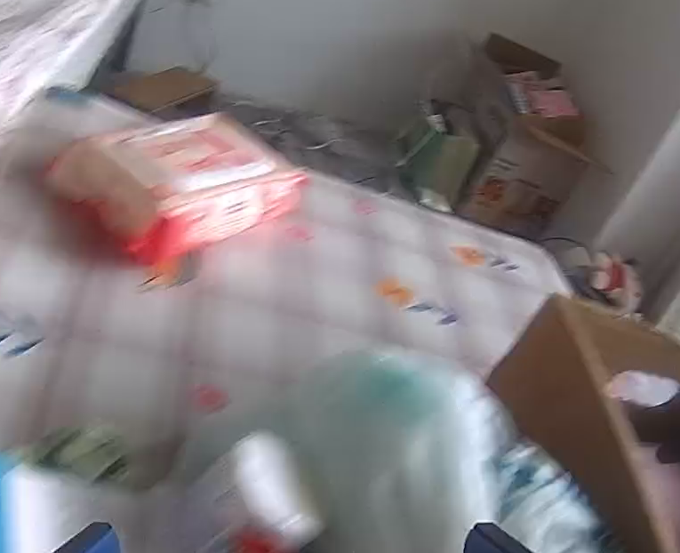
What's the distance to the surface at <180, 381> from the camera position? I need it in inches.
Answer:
15.4 in
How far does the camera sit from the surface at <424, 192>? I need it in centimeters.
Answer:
190.3 cm
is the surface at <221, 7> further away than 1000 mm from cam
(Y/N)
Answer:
Y
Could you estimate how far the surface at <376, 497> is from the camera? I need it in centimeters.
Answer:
25.8 cm
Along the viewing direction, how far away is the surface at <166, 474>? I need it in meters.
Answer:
0.335 m
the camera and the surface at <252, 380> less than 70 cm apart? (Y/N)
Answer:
Y
